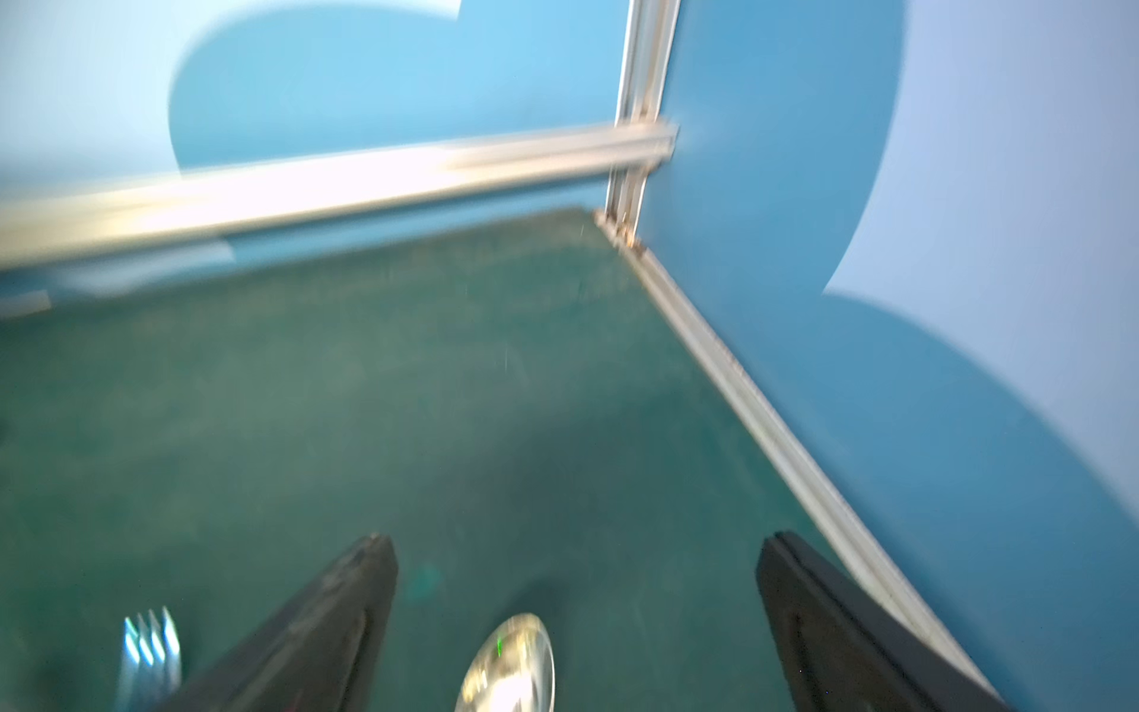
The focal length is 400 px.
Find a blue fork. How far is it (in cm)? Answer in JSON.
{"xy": [148, 668], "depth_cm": 19.6}
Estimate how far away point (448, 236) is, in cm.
43.9
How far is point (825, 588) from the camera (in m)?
0.074
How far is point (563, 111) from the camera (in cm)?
38.4
